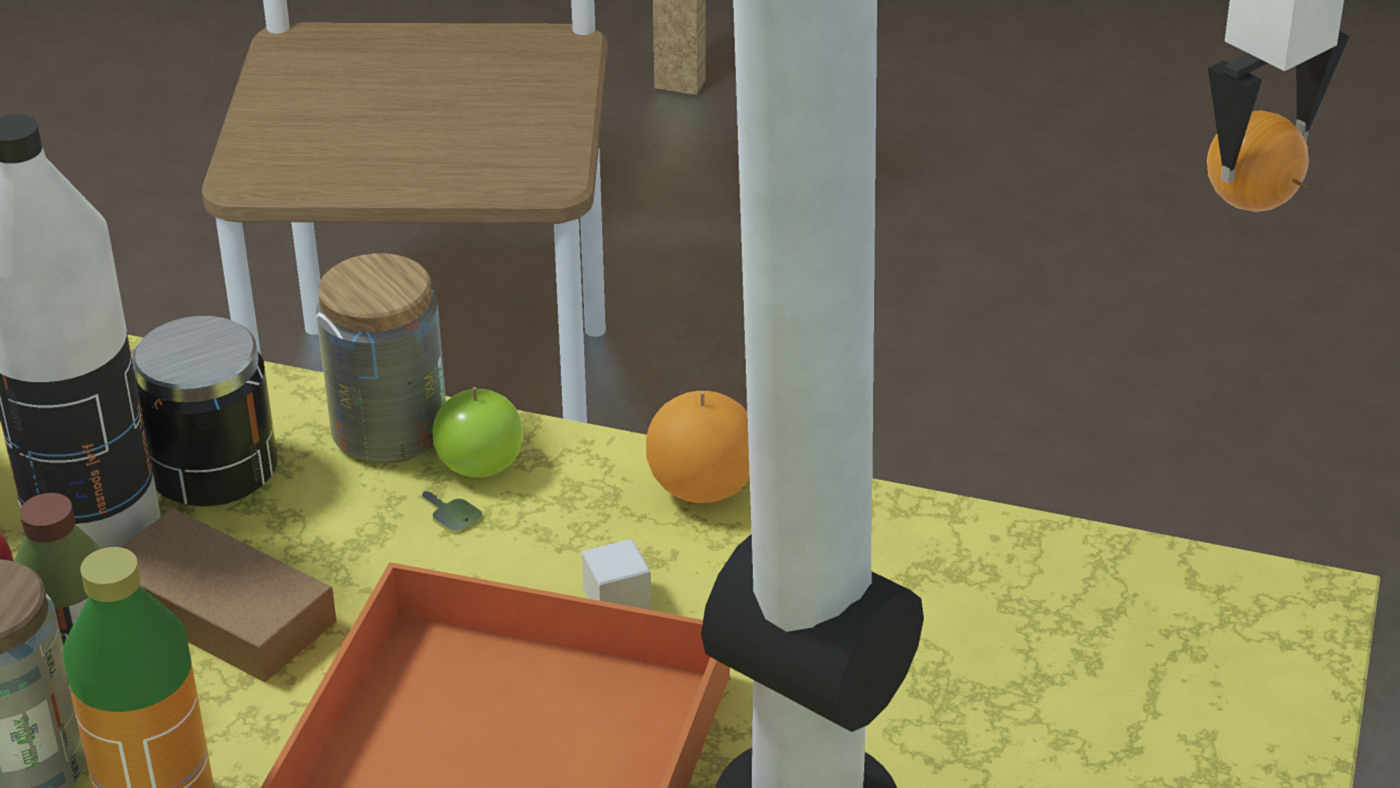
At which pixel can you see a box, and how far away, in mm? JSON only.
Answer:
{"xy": [231, 594], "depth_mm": 1507}

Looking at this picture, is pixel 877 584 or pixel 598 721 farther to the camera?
pixel 598 721

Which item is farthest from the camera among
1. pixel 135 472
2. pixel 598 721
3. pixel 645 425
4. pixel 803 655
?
pixel 645 425

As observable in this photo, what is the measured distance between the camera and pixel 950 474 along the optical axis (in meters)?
2.997

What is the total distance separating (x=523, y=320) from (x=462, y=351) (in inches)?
4.14

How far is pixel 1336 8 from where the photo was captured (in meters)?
1.500

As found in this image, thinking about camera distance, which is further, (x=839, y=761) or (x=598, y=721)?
(x=598, y=721)

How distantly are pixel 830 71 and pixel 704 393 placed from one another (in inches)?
23.74

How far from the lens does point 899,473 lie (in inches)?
118.09

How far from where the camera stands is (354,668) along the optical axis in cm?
146.9

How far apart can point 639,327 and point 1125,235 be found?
2.382 ft

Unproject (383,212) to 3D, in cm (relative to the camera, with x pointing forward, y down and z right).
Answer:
(265.9, -20.2, -35.2)

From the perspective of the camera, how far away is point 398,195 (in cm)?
266.5

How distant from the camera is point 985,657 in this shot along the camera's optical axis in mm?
1504

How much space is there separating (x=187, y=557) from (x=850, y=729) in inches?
19.56

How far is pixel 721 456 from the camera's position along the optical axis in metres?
1.581

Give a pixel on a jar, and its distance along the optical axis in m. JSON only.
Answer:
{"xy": [380, 356], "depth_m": 1.599}

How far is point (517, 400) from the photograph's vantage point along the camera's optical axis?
3122mm

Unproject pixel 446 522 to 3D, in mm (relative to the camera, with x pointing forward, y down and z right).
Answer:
(1605, 86, -170)
